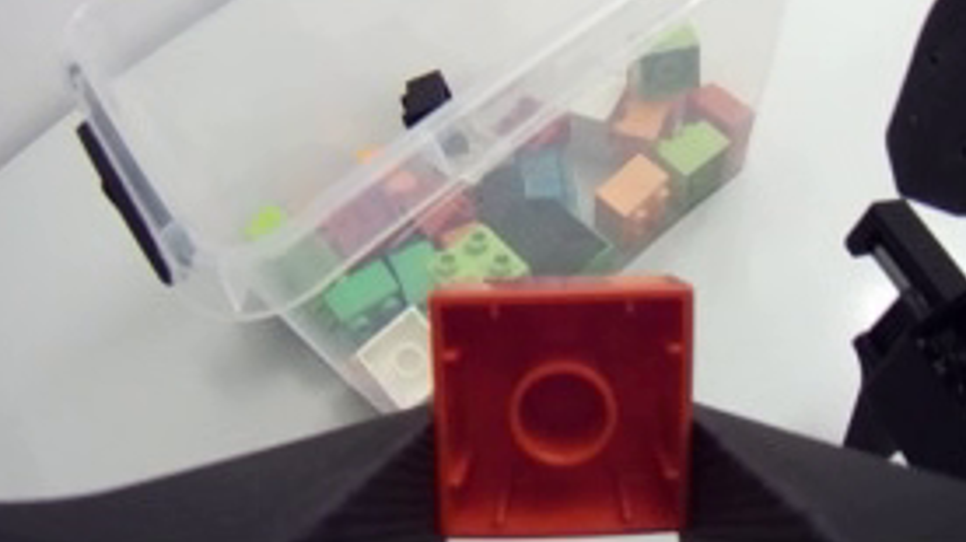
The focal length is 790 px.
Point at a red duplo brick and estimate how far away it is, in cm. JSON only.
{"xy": [565, 407], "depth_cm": 9.6}
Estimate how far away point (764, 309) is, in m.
0.355
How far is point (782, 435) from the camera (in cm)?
8.4
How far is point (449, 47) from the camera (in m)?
0.407
